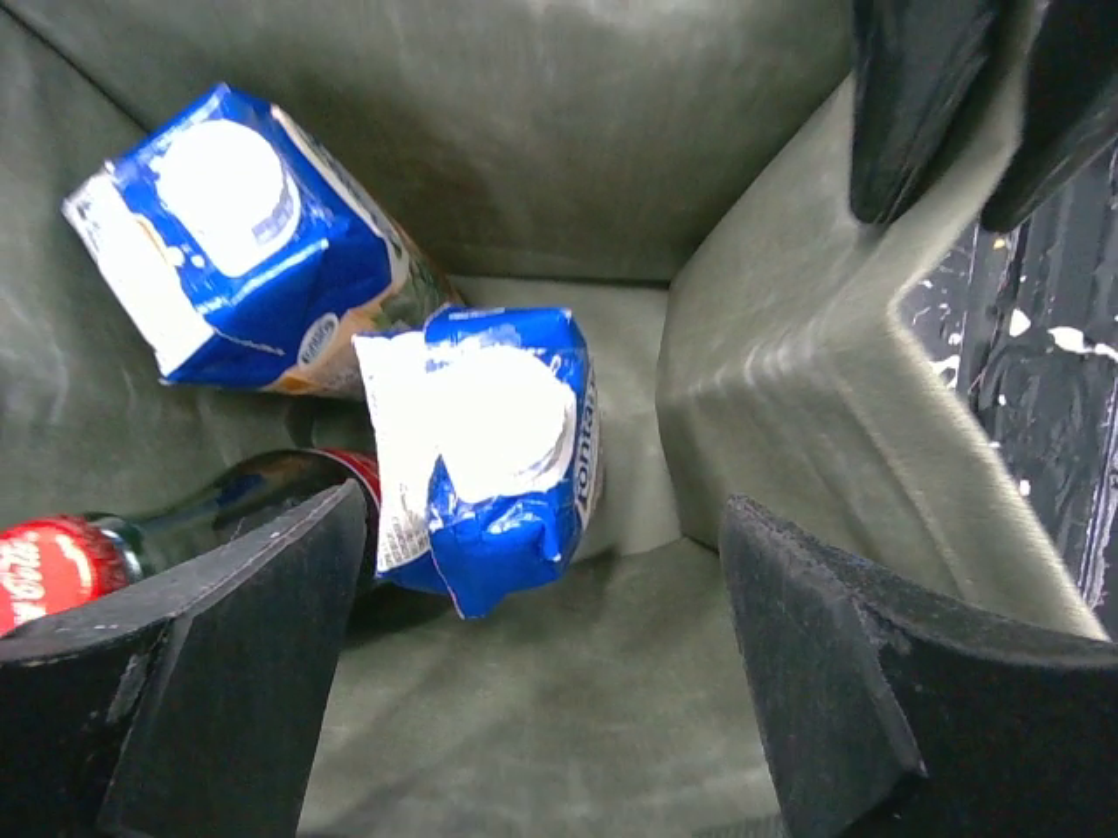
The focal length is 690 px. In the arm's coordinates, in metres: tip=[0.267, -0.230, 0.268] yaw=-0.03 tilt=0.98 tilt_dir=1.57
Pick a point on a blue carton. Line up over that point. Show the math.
Blue carton: at (498, 446)
Where the gripper would land: (543, 508)
Error right in the picture ≈ -0.009 m
Error up in the picture ≈ 0.015 m
Picture right, in the arm's axes = (cos(yaw), sin(yaw)) = (cos(-0.03), sin(-0.03)) = (1.000, -0.030)
Picture up, in the arm's axes = (-sin(yaw), cos(yaw)) = (0.030, 1.000)
Move = error right · picture right + error up · picture up = -0.009 · (1.000, -0.030) + 0.015 · (0.030, 1.000) = (-0.009, 0.015) m
New position = tip + move = (0.267, -0.230) + (-0.009, 0.015) = (0.258, -0.215) m
Distance to move = √((-0.009)² + 0.015²) = 0.017 m
Lined up to begin with (within 0.02 m)? 0.017 < 0.02, so yes
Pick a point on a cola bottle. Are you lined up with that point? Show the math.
Cola bottle: at (245, 498)
Where the gripper would land: (543, 508)
Error right in the picture ≈ -0.090 m
Error up in the picture ≈ 0.001 m
Picture right, in the arm's axes = (cos(yaw), sin(yaw)) = (cos(-0.03), sin(-0.03)) = (1.000, -0.030)
Picture up, in the arm's axes = (-sin(yaw), cos(yaw)) = (0.030, 1.000)
Move = error right · picture right + error up · picture up = -0.090 · (1.000, -0.030) + 0.001 · (0.030, 1.000) = (-0.090, 0.004) m
New position = tip + move = (0.267, -0.230) + (-0.090, 0.004) = (0.177, -0.226) m
Distance to move = √((-0.090)² + 0.004²) = 0.090 m
Lined up (within 0.02 m)? 0.090 ≥ 0.02, so no
